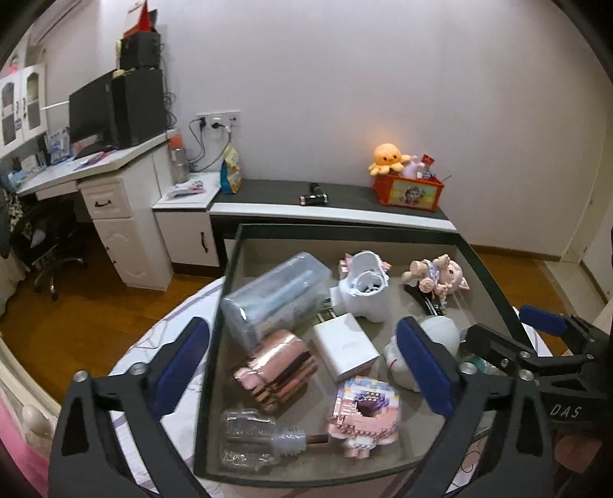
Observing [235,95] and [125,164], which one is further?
[235,95]

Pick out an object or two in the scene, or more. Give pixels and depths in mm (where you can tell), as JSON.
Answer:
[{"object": "rose-gold wrapped pack", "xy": [278, 370], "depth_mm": 140}, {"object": "clear plastic case", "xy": [276, 295]}, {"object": "pink block model", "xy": [364, 416]}, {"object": "dark-rimmed tray", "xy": [226, 291]}, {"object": "white square box", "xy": [345, 351], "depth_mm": 173}, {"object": "clear bottle", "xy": [255, 441]}]

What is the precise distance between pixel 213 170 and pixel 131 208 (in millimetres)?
542

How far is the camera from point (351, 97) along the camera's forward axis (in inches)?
38.31

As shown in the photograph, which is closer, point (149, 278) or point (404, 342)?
point (404, 342)

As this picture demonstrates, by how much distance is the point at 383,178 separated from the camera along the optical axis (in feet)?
3.530

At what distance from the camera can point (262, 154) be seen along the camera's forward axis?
1.177m

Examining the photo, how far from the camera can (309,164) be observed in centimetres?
120.6

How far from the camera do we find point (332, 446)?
12.9 centimetres

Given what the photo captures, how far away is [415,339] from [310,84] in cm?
120.3

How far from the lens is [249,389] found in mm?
129

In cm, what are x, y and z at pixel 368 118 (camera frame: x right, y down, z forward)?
(34.4, -68.3, 103.3)

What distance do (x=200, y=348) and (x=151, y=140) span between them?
1.153m

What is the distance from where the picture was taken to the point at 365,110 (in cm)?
100.9

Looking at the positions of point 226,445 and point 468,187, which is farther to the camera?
point 468,187

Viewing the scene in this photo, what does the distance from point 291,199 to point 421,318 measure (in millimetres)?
923

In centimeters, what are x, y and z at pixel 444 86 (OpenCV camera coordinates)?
(77.1, -89.1, 85.7)

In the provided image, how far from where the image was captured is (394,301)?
0.802ft
